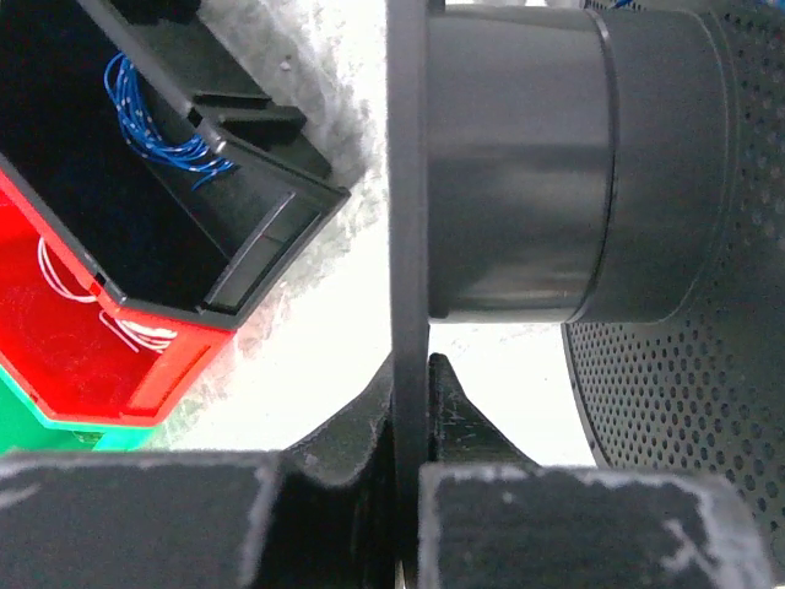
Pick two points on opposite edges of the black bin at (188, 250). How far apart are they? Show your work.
Physical size ≈ 13.0 cm
Edges: (48, 221), (230, 54)
Apparent size = √((230 − 48)² + (221 − 54)²) = 247 px
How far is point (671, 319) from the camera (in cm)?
13.1
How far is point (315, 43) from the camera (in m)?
0.278
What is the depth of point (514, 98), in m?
0.104
